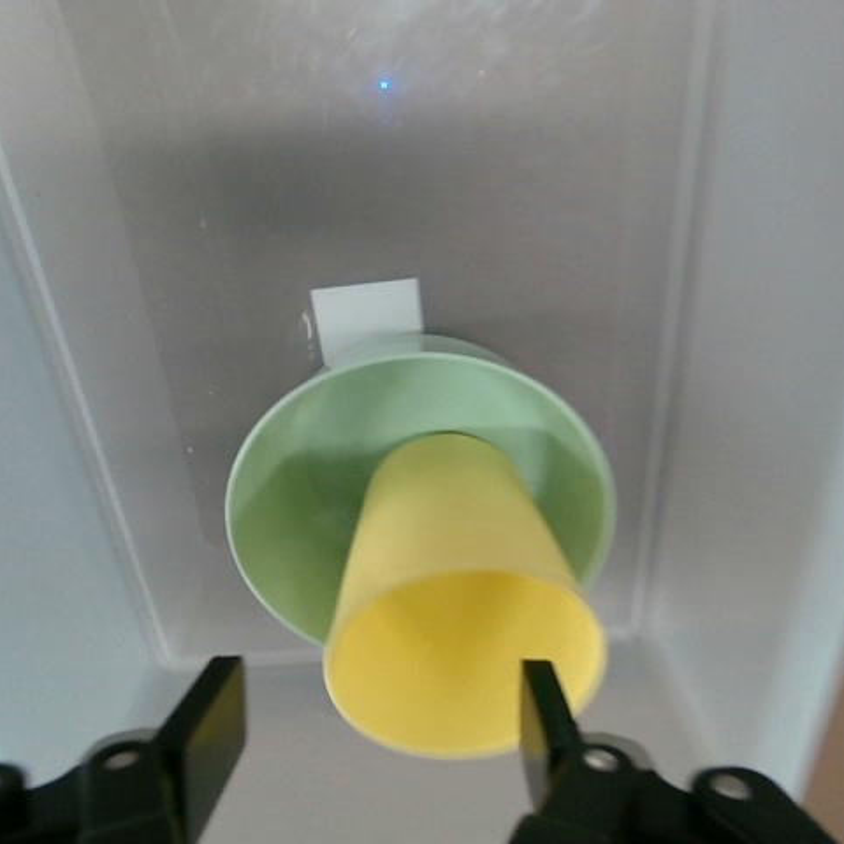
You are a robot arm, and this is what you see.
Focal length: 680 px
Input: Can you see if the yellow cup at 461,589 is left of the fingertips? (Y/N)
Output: N.
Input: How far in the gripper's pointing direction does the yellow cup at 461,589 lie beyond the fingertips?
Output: Only counting the approach direction, the yellow cup at 461,589 is forward of the fingertip plane by 76 millimetres.
